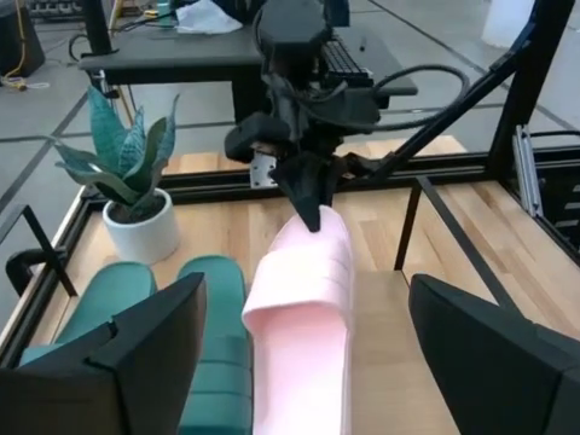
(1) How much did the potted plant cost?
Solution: The photo can't show what the plant cost.
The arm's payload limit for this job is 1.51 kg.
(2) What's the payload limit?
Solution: The payload limit is 1.51 kg.
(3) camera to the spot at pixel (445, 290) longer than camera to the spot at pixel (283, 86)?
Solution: No
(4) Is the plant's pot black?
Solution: No, it's white.
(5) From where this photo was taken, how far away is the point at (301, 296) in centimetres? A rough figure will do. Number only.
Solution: 34
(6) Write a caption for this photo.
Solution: A black robot arm reaches over a wooden table with pink and green slides and a potted plant.
